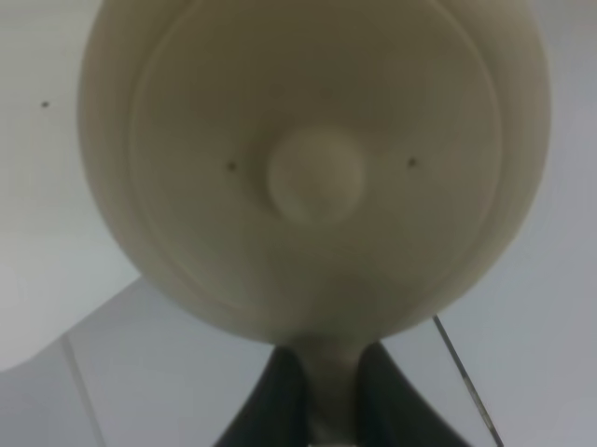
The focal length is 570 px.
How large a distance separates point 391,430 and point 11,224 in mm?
288

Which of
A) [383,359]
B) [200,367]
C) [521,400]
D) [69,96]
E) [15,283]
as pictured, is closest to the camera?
[383,359]

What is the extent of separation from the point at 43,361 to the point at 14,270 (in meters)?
0.309

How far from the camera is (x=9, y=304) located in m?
0.439

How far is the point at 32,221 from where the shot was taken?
1.051ft

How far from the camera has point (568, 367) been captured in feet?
1.486

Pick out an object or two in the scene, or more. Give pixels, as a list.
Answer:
- smooth round knob (314, 173)
- domed lid (420, 242)

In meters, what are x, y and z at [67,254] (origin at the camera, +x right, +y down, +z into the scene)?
(-0.160, 0.021, 0.394)

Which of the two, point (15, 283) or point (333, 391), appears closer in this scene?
point (333, 391)

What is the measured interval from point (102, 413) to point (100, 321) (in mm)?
99

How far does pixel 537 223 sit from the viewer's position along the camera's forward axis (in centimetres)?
45.2

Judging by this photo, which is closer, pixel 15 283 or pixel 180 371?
pixel 15 283

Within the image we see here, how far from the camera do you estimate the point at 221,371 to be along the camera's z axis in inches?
22.31

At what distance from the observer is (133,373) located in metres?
0.603

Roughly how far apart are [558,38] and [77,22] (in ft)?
1.098

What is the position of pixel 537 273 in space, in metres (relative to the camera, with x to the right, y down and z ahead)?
(0.189, 0.039, 0.456)

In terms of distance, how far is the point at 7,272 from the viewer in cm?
37.7

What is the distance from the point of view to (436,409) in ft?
1.629
